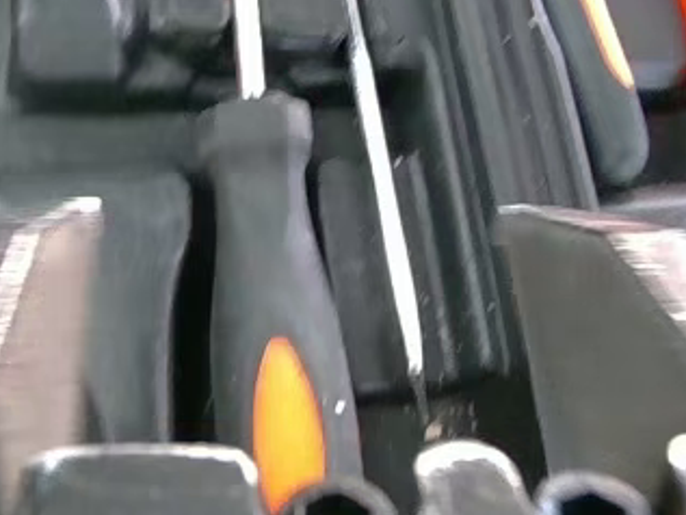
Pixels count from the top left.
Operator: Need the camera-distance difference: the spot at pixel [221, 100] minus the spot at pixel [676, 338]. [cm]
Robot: about 9.4 cm
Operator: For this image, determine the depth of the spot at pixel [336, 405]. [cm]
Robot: about 14.7 cm
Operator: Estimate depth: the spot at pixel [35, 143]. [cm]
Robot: about 16.2 cm
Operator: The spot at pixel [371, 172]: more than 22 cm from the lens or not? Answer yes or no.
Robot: no
